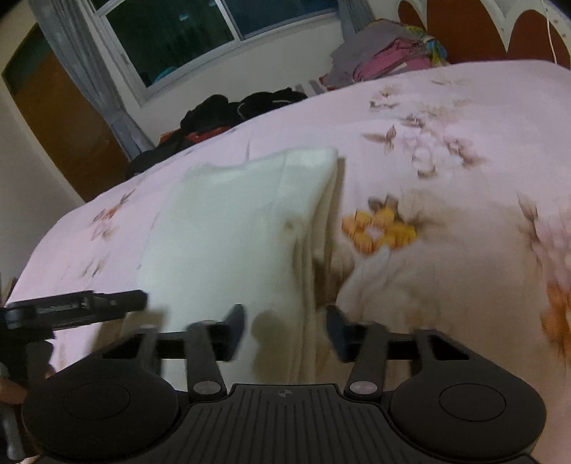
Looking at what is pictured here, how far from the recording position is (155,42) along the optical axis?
4.361ft

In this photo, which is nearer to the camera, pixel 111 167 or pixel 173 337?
pixel 173 337

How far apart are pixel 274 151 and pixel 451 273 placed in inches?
11.39

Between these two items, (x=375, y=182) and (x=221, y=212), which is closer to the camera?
(x=221, y=212)

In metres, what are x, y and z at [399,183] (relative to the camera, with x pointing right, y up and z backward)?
(0.114, 0.063, -0.242)

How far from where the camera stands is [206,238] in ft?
0.683

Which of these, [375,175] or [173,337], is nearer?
[173,337]

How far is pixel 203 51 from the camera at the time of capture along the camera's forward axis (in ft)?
4.741

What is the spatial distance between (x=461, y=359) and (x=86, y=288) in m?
0.446

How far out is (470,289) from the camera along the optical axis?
0.485 ft

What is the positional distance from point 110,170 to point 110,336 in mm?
2301

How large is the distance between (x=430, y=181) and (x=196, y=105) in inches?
75.75

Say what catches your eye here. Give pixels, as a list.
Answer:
- garment [232,228]
- window [221,32]

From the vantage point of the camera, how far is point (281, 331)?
0.140 metres

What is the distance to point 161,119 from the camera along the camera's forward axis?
1708 millimetres

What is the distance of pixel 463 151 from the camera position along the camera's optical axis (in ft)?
0.765

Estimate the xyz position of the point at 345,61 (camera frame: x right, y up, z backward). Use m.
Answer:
(0.333, 1.014, -1.165)

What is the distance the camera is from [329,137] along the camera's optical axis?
1.129 feet
